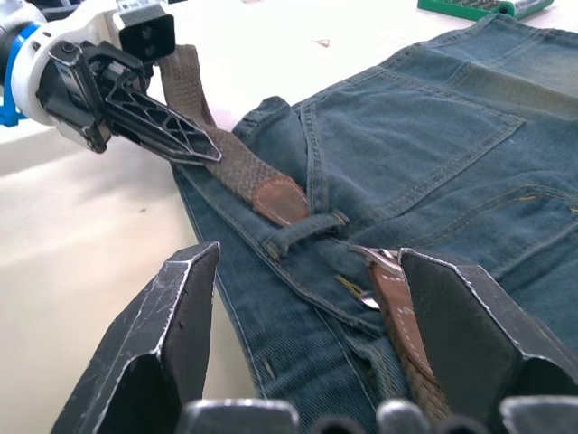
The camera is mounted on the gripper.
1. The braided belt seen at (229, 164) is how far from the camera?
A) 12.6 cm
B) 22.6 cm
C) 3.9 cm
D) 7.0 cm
B
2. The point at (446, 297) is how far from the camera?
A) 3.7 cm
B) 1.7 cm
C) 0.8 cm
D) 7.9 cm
D
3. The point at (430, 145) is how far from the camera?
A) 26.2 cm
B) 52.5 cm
A
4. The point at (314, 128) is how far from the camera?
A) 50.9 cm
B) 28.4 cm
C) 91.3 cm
B
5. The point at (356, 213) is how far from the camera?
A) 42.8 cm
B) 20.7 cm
B
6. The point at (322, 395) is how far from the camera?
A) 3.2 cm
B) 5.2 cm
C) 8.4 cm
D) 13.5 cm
D
